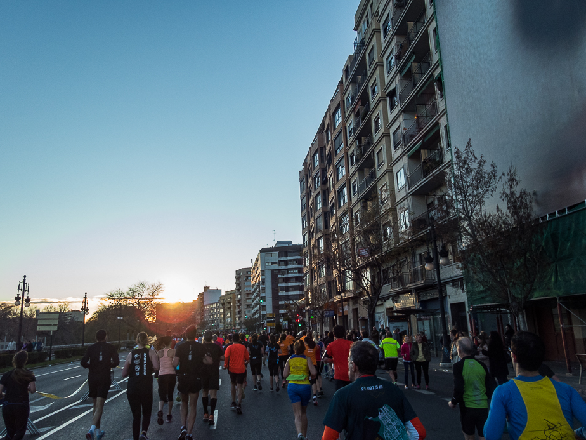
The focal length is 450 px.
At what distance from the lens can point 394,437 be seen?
3.01 meters

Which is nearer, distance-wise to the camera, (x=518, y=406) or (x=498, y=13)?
(x=518, y=406)

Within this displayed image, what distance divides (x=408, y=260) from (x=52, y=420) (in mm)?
25070

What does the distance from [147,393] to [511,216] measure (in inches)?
590

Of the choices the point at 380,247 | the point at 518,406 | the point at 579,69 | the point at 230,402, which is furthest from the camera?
the point at 380,247

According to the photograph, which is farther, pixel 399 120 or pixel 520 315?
pixel 399 120

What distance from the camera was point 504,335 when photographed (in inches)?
908

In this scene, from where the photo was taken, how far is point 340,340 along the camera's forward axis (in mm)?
8704

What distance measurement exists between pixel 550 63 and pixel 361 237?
14410 mm

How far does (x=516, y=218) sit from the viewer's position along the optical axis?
1701cm

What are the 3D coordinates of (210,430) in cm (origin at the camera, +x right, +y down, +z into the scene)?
(-154, 396, 846)

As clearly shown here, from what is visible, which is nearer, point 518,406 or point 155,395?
point 518,406

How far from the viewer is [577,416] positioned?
2.71m

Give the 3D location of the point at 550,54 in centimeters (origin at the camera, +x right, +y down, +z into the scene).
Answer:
(989, -634, 1740)

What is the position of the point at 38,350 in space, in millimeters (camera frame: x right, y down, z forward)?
(-21502, 11048, 38305)

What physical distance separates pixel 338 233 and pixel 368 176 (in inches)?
297

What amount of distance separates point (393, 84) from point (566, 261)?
69.2 ft

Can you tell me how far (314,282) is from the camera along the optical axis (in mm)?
55210

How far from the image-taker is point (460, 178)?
18557 mm

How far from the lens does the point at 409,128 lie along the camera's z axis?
30764 millimetres

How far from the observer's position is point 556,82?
56.1ft

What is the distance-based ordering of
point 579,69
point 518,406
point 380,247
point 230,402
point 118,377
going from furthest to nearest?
1. point 380,247
2. point 118,377
3. point 579,69
4. point 230,402
5. point 518,406

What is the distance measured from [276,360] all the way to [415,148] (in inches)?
737
